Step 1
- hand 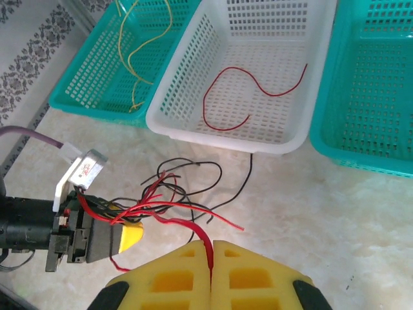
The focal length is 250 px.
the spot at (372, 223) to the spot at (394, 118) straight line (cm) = 18.1
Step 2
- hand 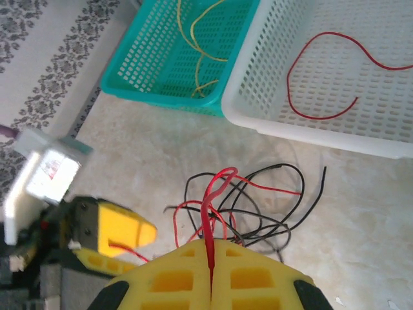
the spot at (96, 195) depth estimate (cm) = 51.9
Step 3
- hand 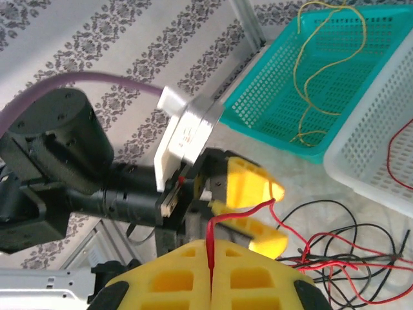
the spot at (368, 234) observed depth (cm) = 39.1
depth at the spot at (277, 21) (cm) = 75.3
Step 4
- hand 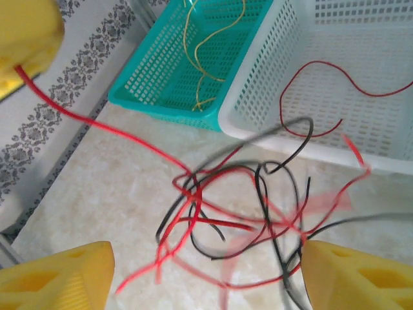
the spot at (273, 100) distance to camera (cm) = 44.9
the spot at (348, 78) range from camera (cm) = 42.1
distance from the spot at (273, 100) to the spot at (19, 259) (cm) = 62.2
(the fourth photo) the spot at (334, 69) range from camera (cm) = 44.0
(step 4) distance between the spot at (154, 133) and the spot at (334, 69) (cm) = 37.2
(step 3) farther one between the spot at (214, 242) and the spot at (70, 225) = spot at (70, 225)
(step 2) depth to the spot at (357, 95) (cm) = 35.9
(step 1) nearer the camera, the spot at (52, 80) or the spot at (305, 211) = spot at (305, 211)
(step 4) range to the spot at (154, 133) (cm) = 55.9
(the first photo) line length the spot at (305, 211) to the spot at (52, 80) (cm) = 80.7
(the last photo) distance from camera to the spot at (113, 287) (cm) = 42.5
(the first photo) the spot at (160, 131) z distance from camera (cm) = 41.6
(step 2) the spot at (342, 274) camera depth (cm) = 29.8
